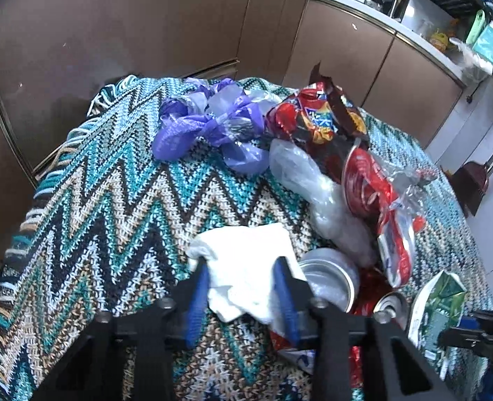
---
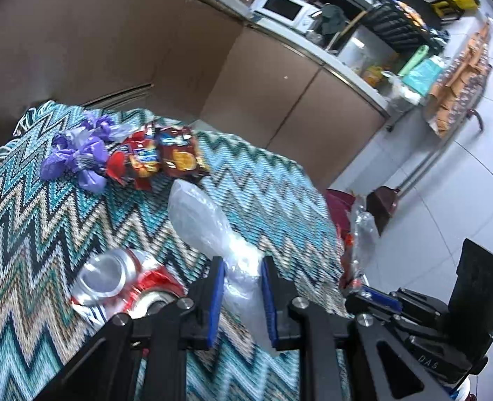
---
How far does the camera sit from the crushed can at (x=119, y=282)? It's roughly 15 centimeters from the lens.
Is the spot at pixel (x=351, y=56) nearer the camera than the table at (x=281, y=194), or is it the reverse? The table at (x=281, y=194) is in front.
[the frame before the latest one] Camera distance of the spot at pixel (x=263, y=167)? That's 16 centimeters.
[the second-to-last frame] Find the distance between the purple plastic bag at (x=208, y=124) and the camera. 15 centimeters or so.
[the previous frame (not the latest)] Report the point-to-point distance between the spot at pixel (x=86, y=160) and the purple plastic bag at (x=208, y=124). approx 11 centimeters
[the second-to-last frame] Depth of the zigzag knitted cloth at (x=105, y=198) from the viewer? 13 centimeters.
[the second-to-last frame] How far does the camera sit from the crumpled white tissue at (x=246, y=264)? 11 centimeters or so.
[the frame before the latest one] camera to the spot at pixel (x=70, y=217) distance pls Roughly 12 centimeters from the viewpoint.
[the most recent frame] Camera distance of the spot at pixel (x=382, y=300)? Estimated at 15 centimeters.
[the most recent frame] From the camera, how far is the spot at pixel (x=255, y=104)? Maybe 111 centimeters.
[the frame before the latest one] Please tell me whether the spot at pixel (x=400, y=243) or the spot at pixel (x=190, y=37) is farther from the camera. The spot at pixel (x=190, y=37), by depth.
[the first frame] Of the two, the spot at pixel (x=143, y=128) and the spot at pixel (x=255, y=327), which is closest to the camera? The spot at pixel (x=255, y=327), it seems.
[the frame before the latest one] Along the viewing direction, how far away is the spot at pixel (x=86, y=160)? Approximately 15 centimeters.
